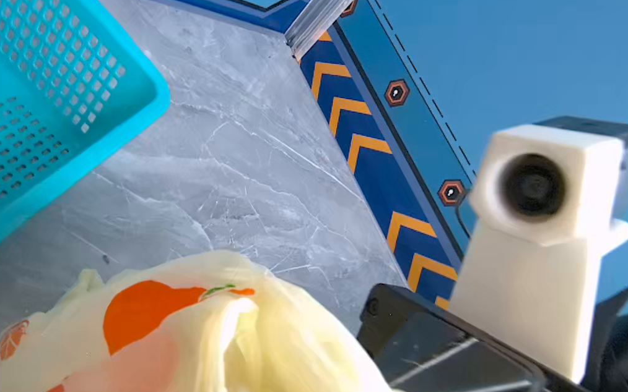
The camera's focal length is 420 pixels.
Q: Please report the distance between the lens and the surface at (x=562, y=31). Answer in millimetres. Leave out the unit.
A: 682
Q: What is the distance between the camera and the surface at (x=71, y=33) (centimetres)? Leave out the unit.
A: 35.5
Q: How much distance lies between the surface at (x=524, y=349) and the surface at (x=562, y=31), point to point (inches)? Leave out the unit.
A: 24.8
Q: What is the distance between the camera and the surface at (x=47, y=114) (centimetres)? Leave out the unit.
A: 37.7
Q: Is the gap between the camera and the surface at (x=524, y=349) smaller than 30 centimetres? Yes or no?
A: yes
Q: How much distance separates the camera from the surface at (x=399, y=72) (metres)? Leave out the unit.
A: 0.811
